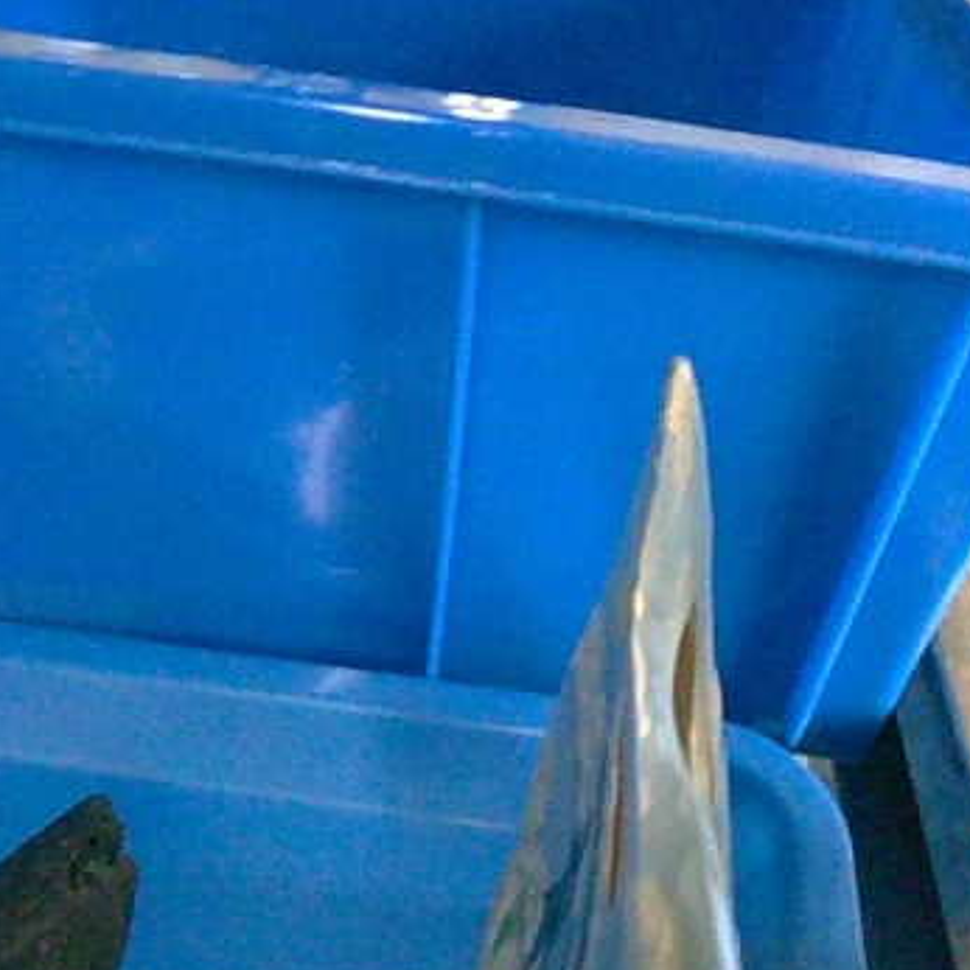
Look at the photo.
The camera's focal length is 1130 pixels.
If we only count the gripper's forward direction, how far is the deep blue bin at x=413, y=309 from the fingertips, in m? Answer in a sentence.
The deep blue bin at x=413, y=309 lies ahead of the gripper tips, along the gripper axis, by 0.145 meters.
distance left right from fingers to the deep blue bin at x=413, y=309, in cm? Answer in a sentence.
The arm's lateral step to align the jaws with the deep blue bin at x=413, y=309 is 2.8 centimeters left.
